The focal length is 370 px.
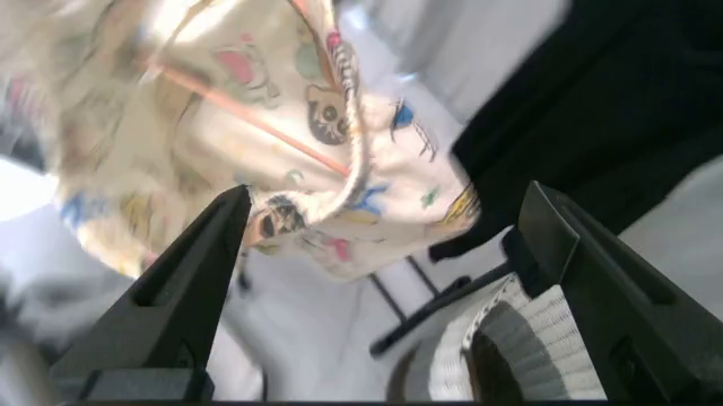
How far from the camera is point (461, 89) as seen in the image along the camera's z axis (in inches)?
58.36

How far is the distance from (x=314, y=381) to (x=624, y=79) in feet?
3.040

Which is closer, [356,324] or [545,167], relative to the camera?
[545,167]

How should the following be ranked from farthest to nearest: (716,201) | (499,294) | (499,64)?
(499,64) → (716,201) → (499,294)

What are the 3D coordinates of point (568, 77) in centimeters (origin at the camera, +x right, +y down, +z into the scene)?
(31.7, -18.9, 54.7)

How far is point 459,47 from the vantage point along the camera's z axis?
138.8 cm

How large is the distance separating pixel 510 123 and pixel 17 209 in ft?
4.017

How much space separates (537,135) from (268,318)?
80.9 centimetres

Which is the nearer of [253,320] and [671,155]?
[671,155]

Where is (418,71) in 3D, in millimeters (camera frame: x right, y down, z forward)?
(263, -574, 1600)

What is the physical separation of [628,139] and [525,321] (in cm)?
60.8

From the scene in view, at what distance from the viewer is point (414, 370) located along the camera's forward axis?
831 mm

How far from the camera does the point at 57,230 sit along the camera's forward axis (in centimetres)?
95.8

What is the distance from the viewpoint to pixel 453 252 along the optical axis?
0.790 metres

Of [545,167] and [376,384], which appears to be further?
[376,384]

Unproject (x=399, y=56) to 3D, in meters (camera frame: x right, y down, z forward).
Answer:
(0.183, -0.652, 1.634)

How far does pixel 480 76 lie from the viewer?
137.1 centimetres

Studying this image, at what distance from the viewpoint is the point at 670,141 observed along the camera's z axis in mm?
334

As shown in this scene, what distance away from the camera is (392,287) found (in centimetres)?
114.1

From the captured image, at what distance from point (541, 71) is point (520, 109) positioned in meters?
0.070

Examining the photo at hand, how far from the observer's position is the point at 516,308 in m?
0.869

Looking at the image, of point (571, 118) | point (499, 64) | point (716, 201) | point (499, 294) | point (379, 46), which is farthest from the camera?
point (379, 46)

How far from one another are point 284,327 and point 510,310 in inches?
23.30
